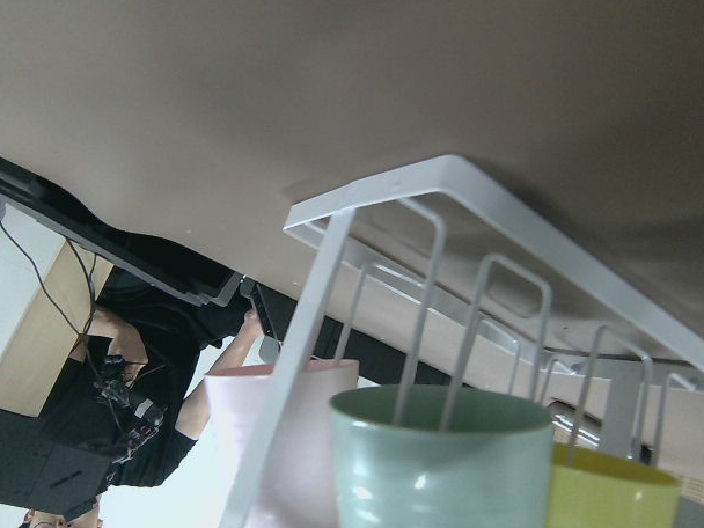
Looking at this photo, what's the depth of the spot at pixel x=30, y=136? Answer in centimetres.
34.7 cm.
Camera-to-spot at pixel x=455, y=332 range? Answer in centimetres.
44.7 cm.
What is the true 3D distance from the spot at pixel x=455, y=332 to the spot at pixel x=30, y=136? Answer in centimetres.
33.9 cm.
Camera distance of the spot at pixel x=61, y=13? Answer in centimetres.
18.9 cm.
Along the viewing direction, how far away is the spot at pixel x=493, y=303? Answer in centimetres.
32.9 cm.
How distant is the spot at pixel x=239, y=159 from the spot at pixel x=16, y=72? Answer in centimetres.
11.2 cm.
What's the range from the camera to the spot at pixel x=16, y=72? Answer in centimetres.
25.5 cm.
